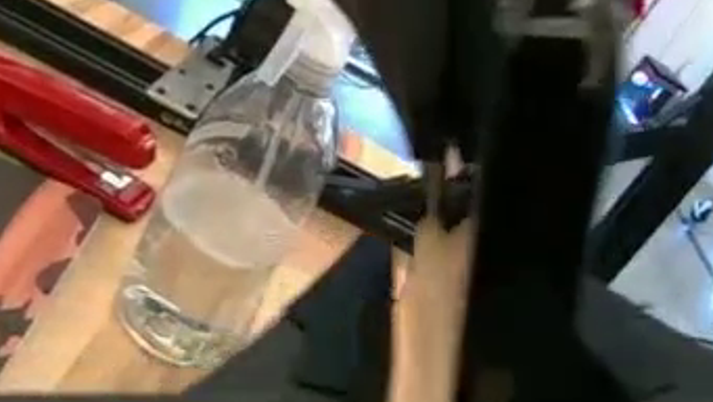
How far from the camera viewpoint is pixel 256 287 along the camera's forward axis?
438mm

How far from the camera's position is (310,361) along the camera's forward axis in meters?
0.066

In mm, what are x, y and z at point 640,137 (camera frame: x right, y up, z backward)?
(255, 57, -592)

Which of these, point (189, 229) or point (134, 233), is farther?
point (134, 233)

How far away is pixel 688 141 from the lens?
0.565 m

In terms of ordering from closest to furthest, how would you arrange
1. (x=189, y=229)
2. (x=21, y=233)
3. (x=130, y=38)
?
(x=189, y=229) → (x=21, y=233) → (x=130, y=38)

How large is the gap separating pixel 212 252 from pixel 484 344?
1.107 ft

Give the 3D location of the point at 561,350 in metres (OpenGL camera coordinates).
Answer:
(0.023, -0.016, -0.075)

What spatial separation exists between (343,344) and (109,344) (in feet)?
1.305

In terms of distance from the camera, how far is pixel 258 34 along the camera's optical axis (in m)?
0.572

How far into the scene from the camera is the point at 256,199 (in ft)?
1.286

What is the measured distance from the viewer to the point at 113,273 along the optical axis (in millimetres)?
474

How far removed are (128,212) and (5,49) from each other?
0.240m

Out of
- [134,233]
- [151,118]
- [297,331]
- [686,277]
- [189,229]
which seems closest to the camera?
[297,331]

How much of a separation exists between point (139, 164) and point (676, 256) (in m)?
3.638

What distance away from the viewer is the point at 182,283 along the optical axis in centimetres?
41.4

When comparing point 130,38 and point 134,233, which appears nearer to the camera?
point 134,233

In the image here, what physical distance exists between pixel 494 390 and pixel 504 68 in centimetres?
4.0

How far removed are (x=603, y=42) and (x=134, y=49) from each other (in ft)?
2.319

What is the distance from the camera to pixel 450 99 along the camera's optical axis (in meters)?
0.084

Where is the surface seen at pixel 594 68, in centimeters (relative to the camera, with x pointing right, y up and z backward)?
(2.2, 1.2, -6.2)

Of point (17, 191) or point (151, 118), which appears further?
point (151, 118)

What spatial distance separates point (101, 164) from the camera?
0.518 meters
